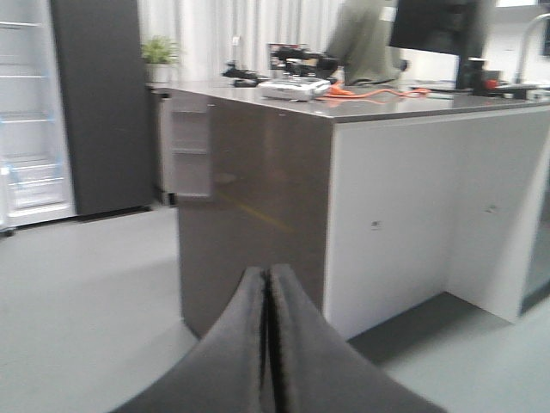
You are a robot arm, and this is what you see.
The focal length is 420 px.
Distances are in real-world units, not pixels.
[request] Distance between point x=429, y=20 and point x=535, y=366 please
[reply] 1.40m
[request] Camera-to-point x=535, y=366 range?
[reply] 1.45m
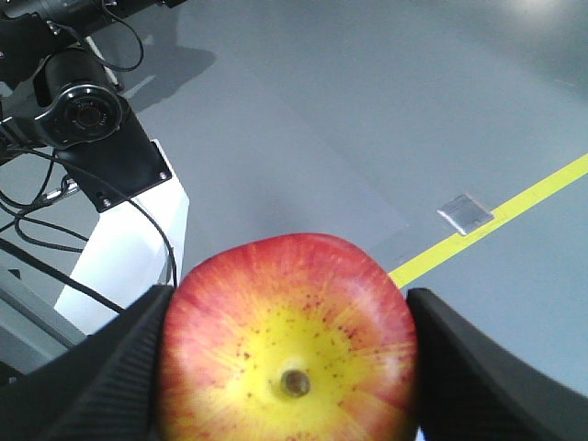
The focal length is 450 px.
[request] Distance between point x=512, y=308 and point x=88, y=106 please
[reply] 1.07m
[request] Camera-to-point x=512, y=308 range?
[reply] 1.13m
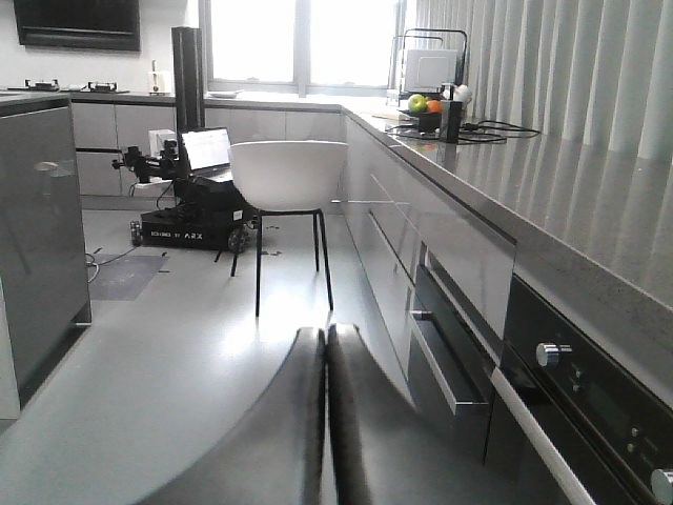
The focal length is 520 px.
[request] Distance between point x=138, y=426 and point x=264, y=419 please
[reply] 1.70m
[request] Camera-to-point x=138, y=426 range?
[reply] 1.59m
